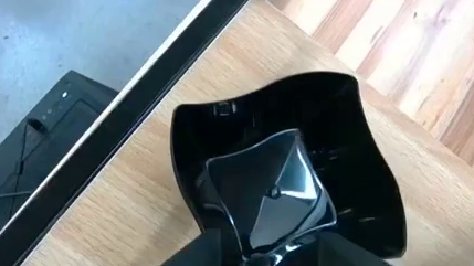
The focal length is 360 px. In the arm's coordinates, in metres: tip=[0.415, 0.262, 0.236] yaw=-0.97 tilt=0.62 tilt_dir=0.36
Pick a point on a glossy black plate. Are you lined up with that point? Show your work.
Glossy black plate: at (282, 190)
Going straight down, the gripper lands at: (251, 257)
Offset right in the image: about 0.016 m
Offset up in the image: about 0.032 m
Image right, in the arm's axes = (cos(yaw), sin(yaw)) = (cos(-0.97), sin(-0.97)) = (0.565, -0.825)
Image up, in the arm's axes = (-sin(yaw), cos(yaw)) = (0.825, 0.565)
Move = offset right * image right + offset up * image up = 0.016 * (0.565, -0.825) + 0.032 * (0.825, 0.565) = (0.035, 0.005) m
New position = tip + move = (0.415, 0.262) + (0.035, 0.005) = (0.450, 0.267) m
Distance to move = sqrt(0.035^2 + 0.005^2) = 0.035 m
Lined up (within 0.02 m)? 0.035 >= 0.02, so no
